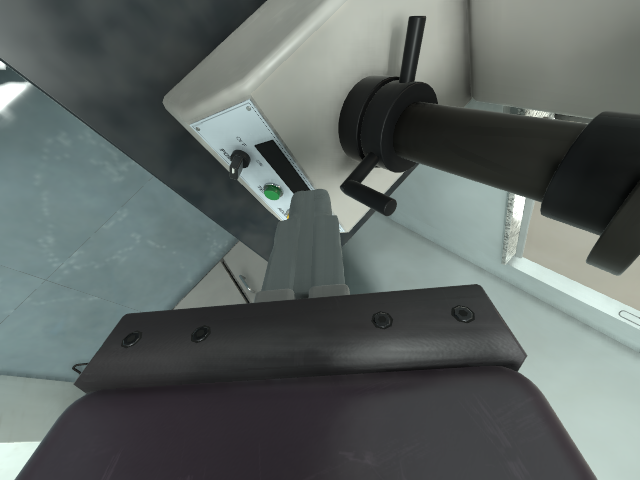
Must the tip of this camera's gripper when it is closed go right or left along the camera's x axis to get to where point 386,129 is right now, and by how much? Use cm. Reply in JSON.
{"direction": "right", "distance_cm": 6.4}

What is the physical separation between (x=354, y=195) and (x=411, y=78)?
11.6 cm

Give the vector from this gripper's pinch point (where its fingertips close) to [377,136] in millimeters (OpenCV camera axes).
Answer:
(57, -79, 93)

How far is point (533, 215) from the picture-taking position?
36.65 inches

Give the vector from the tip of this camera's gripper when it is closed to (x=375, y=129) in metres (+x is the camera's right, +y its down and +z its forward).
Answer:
(0.055, -0.086, 0.092)

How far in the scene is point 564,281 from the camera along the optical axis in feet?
3.656

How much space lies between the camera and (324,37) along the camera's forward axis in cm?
23.1

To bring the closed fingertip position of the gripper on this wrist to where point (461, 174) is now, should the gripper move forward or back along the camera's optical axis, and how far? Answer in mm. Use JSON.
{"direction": "forward", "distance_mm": 65}

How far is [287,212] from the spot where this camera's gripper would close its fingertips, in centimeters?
20.5

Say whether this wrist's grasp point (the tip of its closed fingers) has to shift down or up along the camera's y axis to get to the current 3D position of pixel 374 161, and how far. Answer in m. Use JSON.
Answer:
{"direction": "up", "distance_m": 0.061}

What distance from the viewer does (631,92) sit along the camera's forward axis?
251 millimetres

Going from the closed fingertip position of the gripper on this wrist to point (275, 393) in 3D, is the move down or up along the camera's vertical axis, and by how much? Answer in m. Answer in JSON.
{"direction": "down", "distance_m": 0.045}

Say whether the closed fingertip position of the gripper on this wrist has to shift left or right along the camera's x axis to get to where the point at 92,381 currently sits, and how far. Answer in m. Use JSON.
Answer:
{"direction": "left", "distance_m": 0.046}

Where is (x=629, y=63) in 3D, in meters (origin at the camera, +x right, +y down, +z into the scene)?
(0.277, -0.158, 0.238)

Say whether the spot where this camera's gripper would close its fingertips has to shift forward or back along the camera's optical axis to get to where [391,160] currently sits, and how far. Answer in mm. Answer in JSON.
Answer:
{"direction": "forward", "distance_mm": 112}

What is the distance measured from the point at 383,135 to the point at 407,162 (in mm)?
54

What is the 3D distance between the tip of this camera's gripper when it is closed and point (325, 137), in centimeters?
15.6

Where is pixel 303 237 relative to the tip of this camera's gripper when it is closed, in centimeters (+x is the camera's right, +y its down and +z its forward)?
(-0.3, 1.5, -4.4)

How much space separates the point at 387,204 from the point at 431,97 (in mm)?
125

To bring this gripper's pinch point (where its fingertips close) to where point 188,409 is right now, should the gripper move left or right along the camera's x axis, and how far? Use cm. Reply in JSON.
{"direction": "left", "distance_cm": 2.1}
